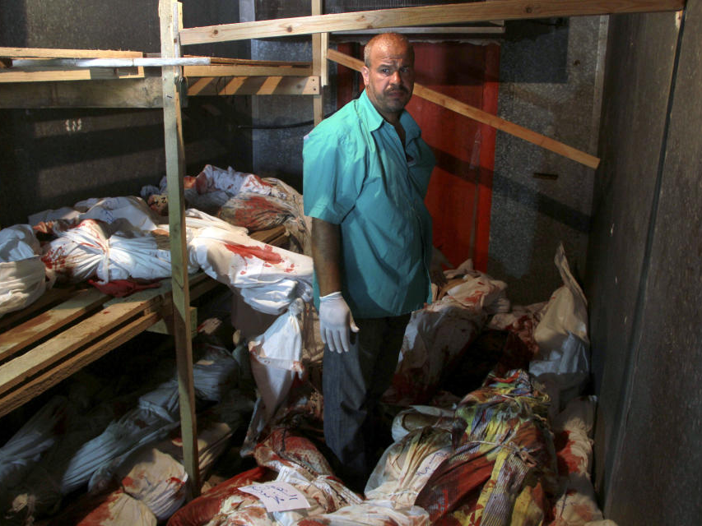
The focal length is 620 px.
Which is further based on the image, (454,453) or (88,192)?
(88,192)

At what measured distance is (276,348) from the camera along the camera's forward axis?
2729mm

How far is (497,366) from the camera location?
125 inches

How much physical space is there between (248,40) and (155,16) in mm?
1278

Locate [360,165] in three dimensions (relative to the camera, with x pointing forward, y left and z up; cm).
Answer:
(216, -3, 34)

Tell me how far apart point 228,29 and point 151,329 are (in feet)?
4.08

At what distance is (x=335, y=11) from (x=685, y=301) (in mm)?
3541

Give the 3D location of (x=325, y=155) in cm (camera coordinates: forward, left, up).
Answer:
(215, 9, 37)

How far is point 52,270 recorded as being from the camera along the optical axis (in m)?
2.34

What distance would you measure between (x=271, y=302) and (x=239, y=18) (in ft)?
9.19

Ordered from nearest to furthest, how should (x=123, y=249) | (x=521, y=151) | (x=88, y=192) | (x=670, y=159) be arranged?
(x=670, y=159), (x=123, y=249), (x=88, y=192), (x=521, y=151)

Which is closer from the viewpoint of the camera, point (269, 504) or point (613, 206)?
point (269, 504)

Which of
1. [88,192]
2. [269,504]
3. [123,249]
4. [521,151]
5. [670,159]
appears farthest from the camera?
[521,151]

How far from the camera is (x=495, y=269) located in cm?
460

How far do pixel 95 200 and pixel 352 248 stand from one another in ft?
5.12

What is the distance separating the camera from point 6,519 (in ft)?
7.17

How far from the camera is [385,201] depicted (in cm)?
222

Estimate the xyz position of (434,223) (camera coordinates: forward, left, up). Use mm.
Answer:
(4653, -624, 300)

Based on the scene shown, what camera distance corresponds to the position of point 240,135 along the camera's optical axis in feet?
15.5

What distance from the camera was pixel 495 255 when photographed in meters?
4.57

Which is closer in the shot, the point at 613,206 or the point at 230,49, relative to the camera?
the point at 613,206

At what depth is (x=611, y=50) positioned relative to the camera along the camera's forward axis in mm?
3605

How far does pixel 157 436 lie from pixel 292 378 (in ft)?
2.07
